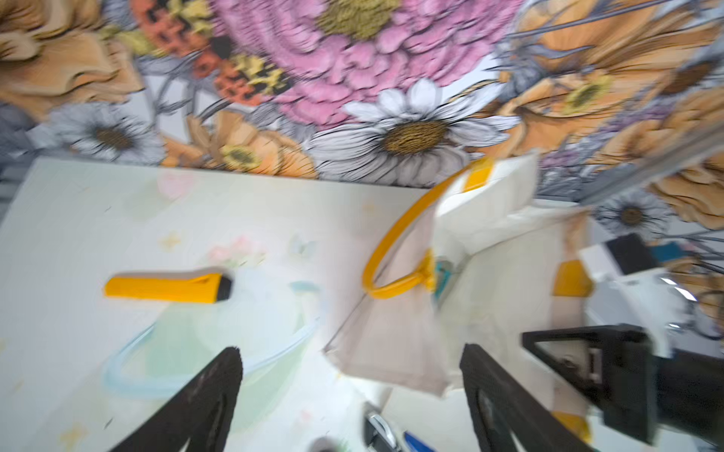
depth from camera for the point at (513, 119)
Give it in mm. 412 millimeters
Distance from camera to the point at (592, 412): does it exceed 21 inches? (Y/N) N
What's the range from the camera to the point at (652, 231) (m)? 0.575 meters
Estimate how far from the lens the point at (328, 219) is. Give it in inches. 17.9 inches
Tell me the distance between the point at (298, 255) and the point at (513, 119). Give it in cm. 40.6 centimeters
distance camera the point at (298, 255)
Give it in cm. 41.4 centimeters
